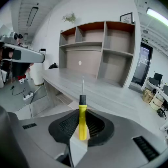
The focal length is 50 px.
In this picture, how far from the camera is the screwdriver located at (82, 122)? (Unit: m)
0.100 m.
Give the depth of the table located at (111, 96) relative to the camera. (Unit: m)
0.253 m.
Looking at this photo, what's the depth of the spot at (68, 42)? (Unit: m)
0.629 m.
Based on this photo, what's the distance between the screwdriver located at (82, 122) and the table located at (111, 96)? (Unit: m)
0.218 m.
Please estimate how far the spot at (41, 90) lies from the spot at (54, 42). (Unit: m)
1.069 m.
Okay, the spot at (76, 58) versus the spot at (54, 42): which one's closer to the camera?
The spot at (76, 58).
